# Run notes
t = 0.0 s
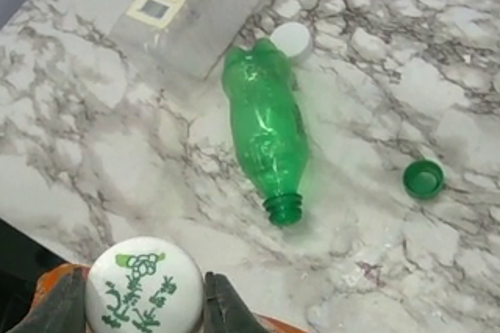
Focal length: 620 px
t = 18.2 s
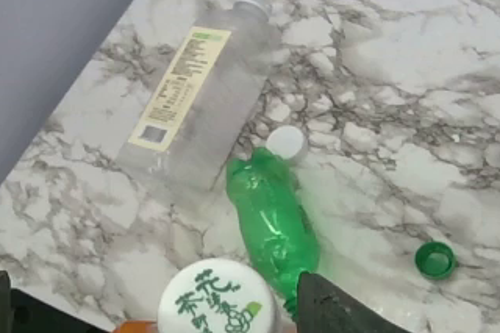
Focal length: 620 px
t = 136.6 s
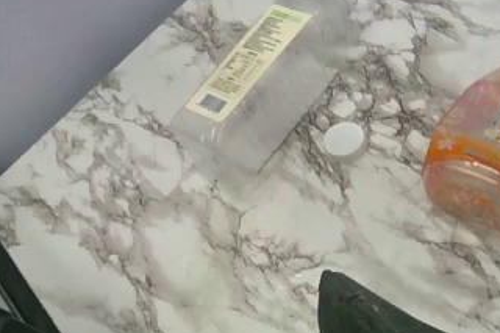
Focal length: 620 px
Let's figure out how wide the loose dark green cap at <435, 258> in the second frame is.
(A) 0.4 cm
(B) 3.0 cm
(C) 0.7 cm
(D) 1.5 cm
B
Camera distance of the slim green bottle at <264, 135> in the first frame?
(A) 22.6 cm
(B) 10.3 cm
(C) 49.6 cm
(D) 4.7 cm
C
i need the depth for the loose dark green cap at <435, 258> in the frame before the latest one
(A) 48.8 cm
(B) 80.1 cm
A
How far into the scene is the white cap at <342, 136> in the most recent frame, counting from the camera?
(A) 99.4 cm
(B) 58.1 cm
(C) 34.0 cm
B
